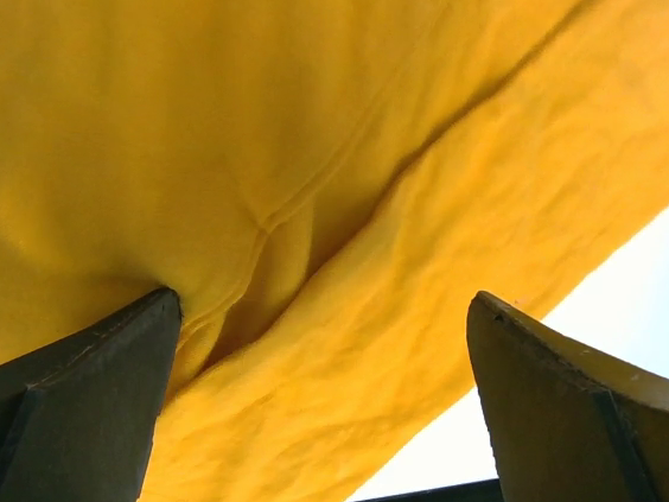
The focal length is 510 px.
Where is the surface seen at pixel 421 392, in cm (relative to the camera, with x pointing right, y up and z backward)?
(3.5, -5.7, -20.9)

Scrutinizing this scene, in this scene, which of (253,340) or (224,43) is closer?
(224,43)

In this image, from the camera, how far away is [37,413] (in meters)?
0.076

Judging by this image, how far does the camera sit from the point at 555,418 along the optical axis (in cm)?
9.4

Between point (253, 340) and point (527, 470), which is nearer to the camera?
point (527, 470)

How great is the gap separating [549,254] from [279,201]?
12.0cm

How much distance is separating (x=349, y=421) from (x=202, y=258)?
3.84 inches

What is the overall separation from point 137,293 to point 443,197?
0.323ft

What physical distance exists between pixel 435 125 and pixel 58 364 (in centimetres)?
12.0

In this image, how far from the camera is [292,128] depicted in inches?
5.36

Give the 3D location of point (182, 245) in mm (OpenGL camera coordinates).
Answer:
(-42, 2, -138)

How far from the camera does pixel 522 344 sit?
0.109 m

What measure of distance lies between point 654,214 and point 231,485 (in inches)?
8.13

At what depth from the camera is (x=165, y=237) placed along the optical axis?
0.136 meters

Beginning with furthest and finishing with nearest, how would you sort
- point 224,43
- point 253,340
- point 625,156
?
point 625,156 > point 253,340 > point 224,43

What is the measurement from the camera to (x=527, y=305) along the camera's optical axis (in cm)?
21.6

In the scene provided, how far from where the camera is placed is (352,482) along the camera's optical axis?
8.52 inches

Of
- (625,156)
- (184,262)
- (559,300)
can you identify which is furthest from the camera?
(559,300)

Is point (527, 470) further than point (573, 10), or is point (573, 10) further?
point (573, 10)

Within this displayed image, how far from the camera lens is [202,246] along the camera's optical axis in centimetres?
14.0

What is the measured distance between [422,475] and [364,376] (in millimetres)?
99

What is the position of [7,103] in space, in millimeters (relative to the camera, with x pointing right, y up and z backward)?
(-71, 32, -108)

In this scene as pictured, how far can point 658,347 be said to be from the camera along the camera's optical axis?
297 millimetres
